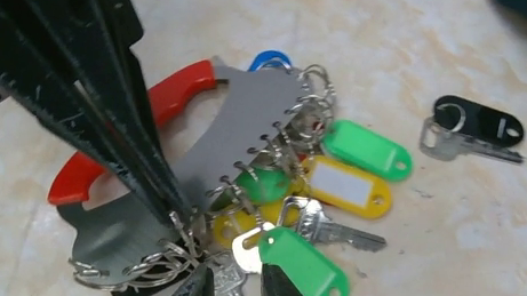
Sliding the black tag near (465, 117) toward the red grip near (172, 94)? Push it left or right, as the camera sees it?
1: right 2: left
2
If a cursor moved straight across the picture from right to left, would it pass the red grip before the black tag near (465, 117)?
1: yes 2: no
2
